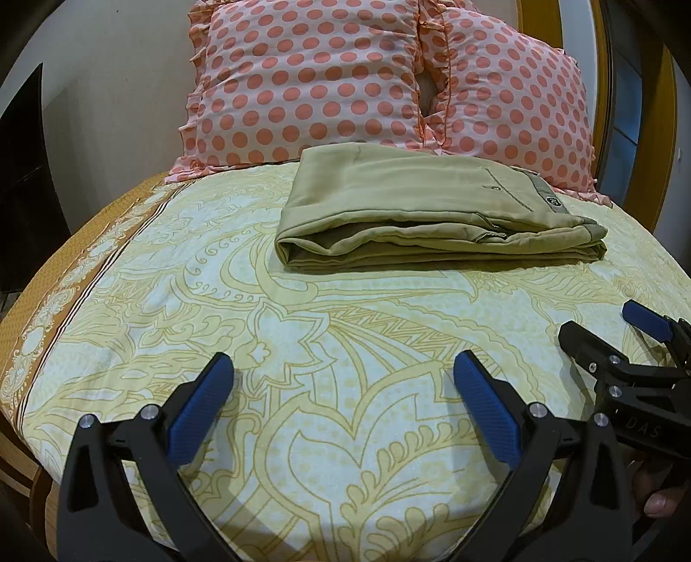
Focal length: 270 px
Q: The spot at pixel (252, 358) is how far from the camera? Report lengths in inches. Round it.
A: I'd say 5 inches.
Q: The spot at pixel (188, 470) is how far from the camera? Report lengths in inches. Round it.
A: I'd say 3 inches.
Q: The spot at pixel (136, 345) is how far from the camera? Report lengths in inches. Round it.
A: I'd say 5 inches.
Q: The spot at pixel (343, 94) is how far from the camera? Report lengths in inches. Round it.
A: I'd say 14 inches.
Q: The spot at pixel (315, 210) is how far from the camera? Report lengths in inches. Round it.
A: I'd say 7 inches.
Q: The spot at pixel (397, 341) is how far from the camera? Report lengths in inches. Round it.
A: I'd say 5 inches.
